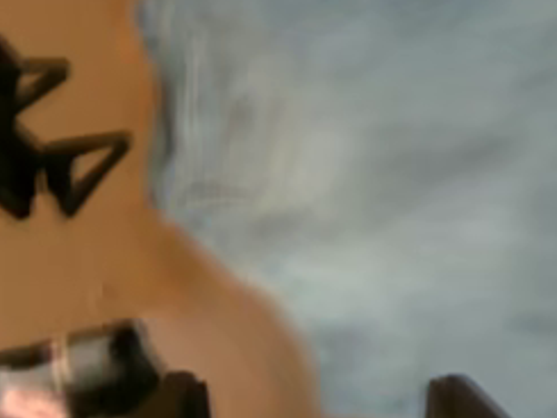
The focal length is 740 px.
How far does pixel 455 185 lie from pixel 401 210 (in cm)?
4.1

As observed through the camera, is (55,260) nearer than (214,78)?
No

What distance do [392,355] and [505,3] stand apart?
0.18 metres

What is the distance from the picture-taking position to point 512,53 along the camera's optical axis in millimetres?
258

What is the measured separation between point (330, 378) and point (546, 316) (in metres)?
0.16

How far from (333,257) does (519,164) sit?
138mm

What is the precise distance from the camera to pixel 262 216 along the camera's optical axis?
459mm

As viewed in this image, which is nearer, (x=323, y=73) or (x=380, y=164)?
(x=380, y=164)

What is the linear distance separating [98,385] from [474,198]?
11.743 ft

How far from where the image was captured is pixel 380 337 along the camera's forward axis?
1.198 ft

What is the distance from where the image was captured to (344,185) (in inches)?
14.79

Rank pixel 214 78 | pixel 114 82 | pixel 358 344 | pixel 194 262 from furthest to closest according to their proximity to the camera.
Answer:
pixel 114 82, pixel 194 262, pixel 214 78, pixel 358 344

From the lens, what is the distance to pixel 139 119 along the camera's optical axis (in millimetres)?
852

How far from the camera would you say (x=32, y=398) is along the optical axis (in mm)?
3802

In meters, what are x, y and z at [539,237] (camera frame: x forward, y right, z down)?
(0.263, 0.095, 0.010)

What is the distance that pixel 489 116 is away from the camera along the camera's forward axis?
276 millimetres

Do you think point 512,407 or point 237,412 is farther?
point 237,412

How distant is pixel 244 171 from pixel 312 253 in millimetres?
108

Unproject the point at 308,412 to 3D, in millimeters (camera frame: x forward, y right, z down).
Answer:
(501, 21, 133)

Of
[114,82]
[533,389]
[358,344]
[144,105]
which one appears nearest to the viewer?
[533,389]

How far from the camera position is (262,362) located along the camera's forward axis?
1.867ft

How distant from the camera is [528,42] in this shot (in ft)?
0.82

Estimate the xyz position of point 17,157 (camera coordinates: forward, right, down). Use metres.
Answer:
(0.546, -0.190, -0.038)
